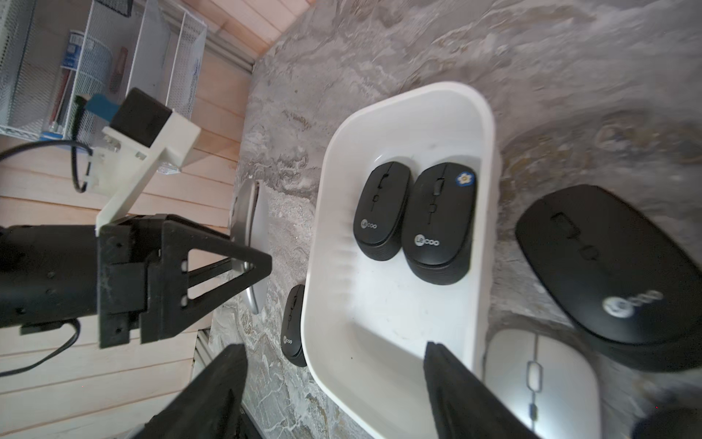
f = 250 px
Taking image rows numbered from the top, is the row of the black mouse at x=437, y=226 minus the row of the white mouse at x=539, y=377 negative or positive?
=> negative
Splitting the image down the middle, would the left piece hold more or less of the white mouse at x=539, y=377 than the right piece?
=> less
